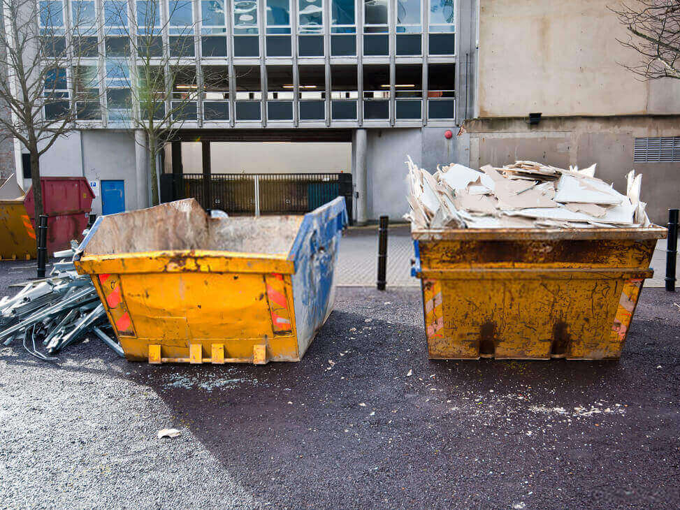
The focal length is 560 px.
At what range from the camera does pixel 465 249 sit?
171 inches

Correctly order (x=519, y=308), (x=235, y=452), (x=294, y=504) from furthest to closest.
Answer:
(x=519, y=308) > (x=235, y=452) > (x=294, y=504)

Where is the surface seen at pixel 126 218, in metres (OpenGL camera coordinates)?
(-2.08, 0.36, -5.47)

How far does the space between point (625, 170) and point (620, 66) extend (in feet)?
13.4

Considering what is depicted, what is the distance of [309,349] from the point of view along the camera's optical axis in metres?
5.30

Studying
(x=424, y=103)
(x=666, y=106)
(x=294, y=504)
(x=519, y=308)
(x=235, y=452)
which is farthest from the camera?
(x=424, y=103)

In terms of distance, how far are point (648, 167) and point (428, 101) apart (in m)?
9.73

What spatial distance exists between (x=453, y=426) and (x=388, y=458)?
0.62 metres

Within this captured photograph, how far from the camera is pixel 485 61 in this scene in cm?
2271

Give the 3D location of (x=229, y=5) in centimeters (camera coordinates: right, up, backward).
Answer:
(-514, 1159, -2614)

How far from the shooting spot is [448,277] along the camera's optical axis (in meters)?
4.41

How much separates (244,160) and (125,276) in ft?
96.3

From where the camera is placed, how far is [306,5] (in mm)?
25980

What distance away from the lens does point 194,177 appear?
3113cm

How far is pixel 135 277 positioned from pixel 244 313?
92 cm

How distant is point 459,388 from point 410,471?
1.35 meters

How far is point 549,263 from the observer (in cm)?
433

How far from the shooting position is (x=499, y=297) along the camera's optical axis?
4.53 m

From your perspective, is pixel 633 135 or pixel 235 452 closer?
pixel 235 452

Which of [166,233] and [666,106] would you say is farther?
[666,106]

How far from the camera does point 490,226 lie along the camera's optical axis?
4390 mm

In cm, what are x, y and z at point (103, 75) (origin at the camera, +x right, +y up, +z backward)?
(-1072, 811, -2542)

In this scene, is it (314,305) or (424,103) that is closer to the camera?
(314,305)
